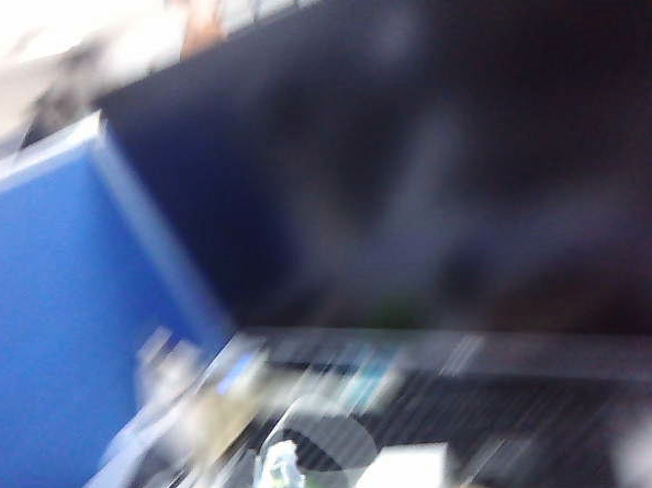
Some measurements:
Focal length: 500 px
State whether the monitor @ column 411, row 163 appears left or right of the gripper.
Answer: right
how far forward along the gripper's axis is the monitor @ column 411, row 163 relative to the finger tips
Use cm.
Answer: 30.7
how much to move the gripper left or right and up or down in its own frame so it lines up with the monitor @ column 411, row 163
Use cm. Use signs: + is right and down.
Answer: 8.2, 5.5
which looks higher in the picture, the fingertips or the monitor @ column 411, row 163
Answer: the monitor @ column 411, row 163
